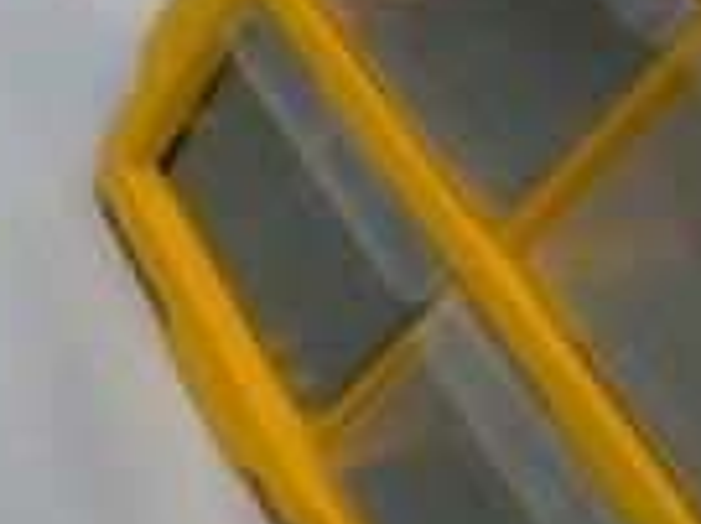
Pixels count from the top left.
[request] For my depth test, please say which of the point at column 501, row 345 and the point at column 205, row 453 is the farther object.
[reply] the point at column 205, row 453
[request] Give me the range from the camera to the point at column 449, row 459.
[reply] 31.7 cm
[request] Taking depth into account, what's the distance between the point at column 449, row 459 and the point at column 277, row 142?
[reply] 11.4 cm
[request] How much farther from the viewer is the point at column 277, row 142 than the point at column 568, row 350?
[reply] 6.9 cm
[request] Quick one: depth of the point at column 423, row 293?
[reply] 31.2 cm
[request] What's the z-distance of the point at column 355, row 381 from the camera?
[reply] 34.1 cm
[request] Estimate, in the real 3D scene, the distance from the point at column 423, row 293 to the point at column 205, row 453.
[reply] 9.9 cm
